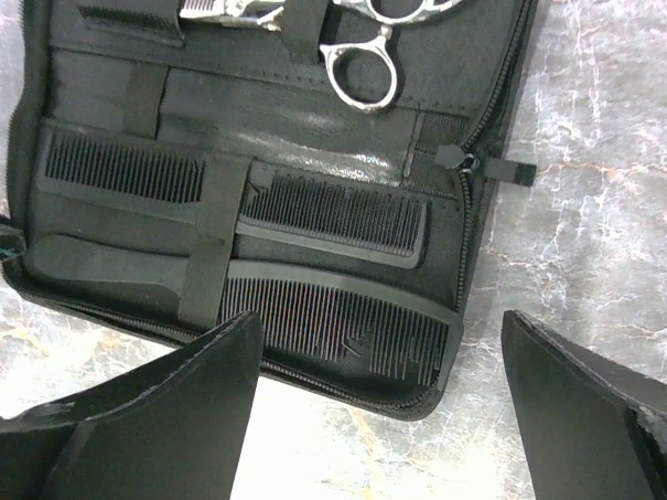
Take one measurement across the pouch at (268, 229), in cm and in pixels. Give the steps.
True size ~ 14.4 cm
Edge pixels: (268, 376), (270, 32)
Apparent size = sqrt((270 - 268)**2 + (376 - 32)**2) = 344 px
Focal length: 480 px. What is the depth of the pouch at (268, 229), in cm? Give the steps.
Depth = focal length * true size / apparent size = 480 * 14.4 / 344 = 20.1 cm
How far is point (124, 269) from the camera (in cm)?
21.6
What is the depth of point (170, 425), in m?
0.086
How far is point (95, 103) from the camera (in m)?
0.217
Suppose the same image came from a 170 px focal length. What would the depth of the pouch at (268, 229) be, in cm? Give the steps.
Depth = focal length * true size / apparent size = 170 * 14.4 / 344 = 7.1 cm
